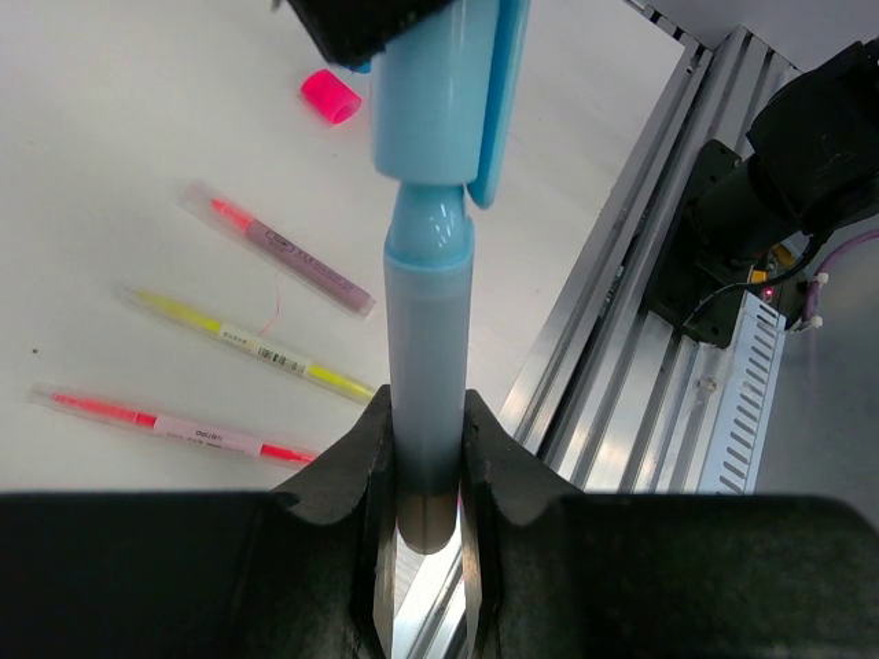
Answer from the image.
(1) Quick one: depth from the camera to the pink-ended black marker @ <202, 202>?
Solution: 298 millimeters
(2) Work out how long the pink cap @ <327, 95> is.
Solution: 34 millimeters
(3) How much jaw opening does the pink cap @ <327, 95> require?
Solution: 24 millimeters
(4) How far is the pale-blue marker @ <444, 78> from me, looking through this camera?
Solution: 67 millimeters
